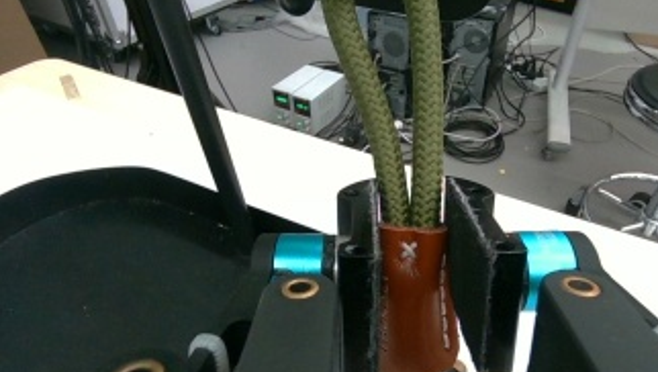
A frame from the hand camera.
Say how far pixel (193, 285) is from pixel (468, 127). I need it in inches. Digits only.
55.0

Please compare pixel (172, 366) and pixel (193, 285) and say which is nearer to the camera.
pixel (172, 366)

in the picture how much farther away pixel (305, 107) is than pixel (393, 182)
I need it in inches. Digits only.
52.3

